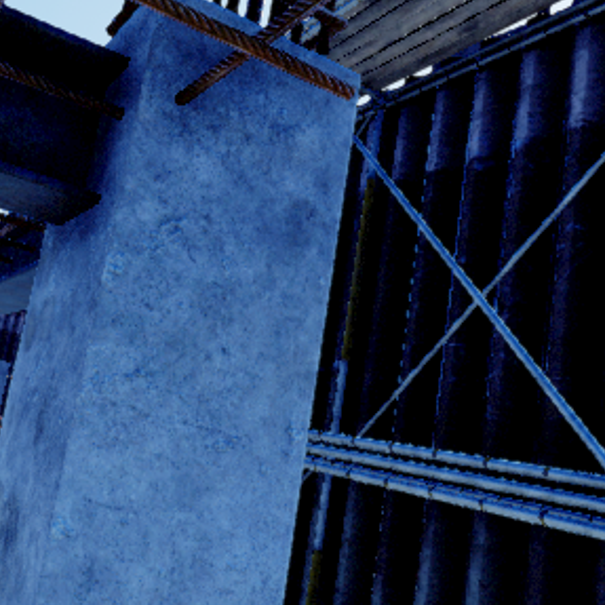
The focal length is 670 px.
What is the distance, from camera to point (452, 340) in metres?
6.56

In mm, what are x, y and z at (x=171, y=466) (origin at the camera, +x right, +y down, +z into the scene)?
(-296, 364, 1470)

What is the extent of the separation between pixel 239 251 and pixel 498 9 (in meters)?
5.66

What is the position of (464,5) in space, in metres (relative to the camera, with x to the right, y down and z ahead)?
(1.35, -2.63, 6.39)

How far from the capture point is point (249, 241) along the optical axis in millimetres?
1638

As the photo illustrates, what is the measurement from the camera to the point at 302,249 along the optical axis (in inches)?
68.2

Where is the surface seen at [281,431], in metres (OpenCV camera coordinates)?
(-0.06, 0.31, 1.66)

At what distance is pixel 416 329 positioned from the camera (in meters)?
6.94

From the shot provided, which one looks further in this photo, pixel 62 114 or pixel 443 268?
pixel 443 268

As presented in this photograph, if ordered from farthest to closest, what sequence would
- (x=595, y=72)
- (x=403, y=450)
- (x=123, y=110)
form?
(x=595, y=72), (x=403, y=450), (x=123, y=110)

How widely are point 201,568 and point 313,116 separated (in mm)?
1138

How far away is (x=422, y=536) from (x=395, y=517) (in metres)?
0.35

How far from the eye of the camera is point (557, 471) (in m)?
3.67

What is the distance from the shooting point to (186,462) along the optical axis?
4.90ft

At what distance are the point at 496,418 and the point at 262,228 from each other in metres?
4.77

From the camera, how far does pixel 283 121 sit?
5.66ft

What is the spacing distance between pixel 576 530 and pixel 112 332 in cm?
287

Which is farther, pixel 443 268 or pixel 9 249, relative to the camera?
pixel 443 268

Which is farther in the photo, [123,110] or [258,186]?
[258,186]

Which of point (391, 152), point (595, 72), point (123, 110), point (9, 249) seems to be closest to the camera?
point (123, 110)

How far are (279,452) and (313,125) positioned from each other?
831 millimetres

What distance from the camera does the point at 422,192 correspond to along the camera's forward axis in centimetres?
754

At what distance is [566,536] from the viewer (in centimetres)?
543
